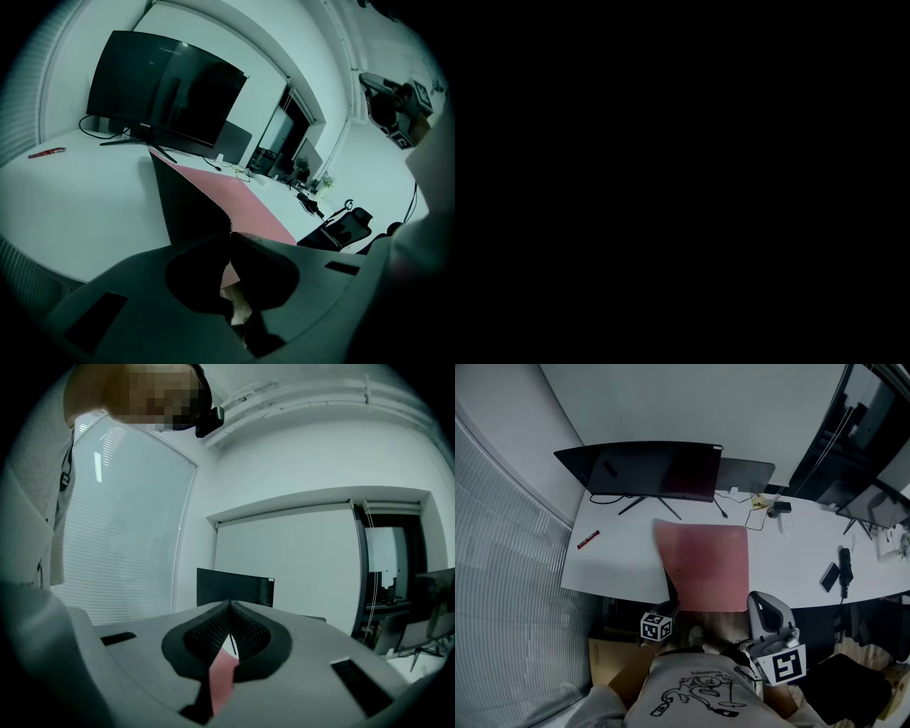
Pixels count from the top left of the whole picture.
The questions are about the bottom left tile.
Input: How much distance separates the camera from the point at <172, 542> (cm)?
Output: 94.6 centimetres.
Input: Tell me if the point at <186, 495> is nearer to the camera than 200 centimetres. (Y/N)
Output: Y.
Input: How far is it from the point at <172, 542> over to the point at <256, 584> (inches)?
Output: 32.3 inches.
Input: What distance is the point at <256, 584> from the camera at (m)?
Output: 0.507 metres.
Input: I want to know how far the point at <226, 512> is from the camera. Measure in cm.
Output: 107.8 centimetres.
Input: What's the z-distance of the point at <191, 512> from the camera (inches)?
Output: 43.2 inches.
